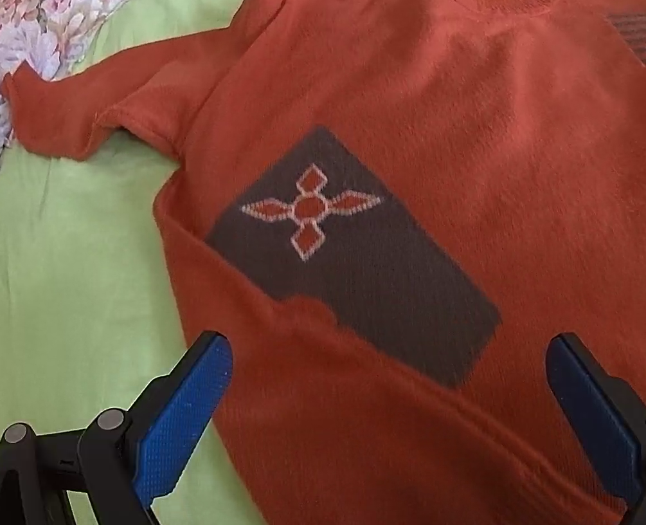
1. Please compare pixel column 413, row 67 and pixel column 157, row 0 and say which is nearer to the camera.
Pixel column 413, row 67
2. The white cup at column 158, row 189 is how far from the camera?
Can't see any white cup
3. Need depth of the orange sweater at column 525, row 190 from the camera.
About 0.182 m
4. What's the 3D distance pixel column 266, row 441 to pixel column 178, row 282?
About 0.089 m
